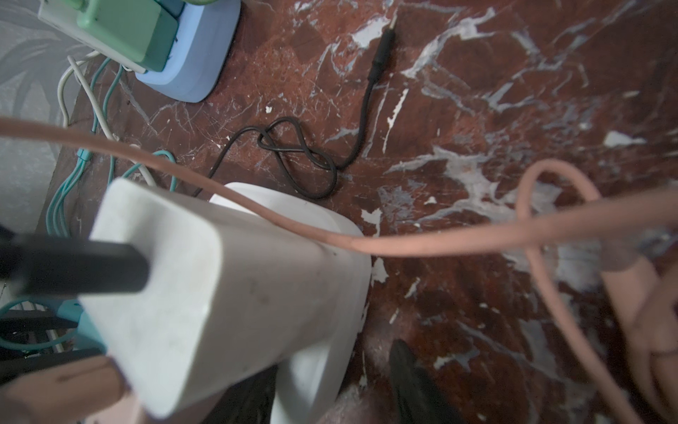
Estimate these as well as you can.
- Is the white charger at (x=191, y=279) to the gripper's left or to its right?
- Looks like left.
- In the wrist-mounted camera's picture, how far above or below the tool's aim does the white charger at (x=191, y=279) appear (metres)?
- Shift 0.059 m up to line up.
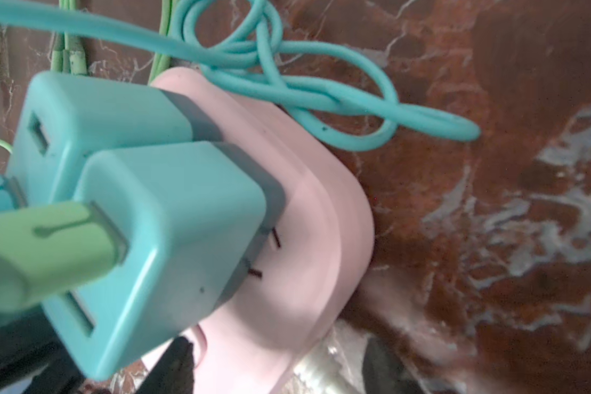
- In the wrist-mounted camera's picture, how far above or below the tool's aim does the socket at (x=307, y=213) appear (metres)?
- Shift 0.031 m up to line up.
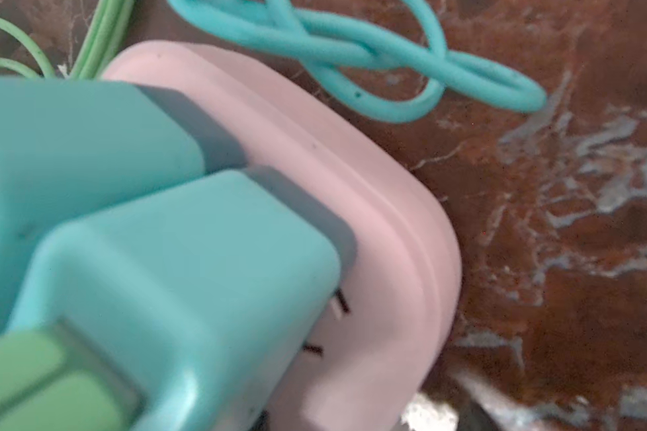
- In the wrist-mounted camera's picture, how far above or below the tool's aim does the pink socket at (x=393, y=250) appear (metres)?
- Shift 0.039 m up to line up.
